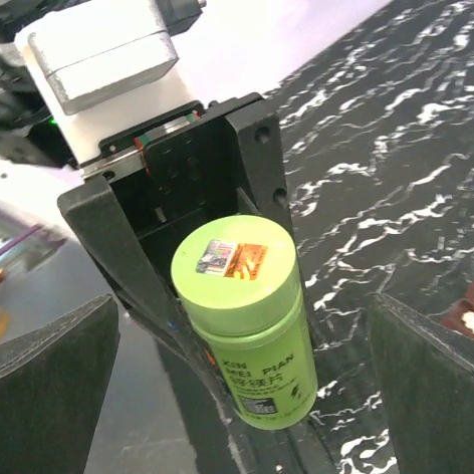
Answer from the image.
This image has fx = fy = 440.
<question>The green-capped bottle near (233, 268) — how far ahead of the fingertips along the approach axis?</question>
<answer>~18 mm</answer>
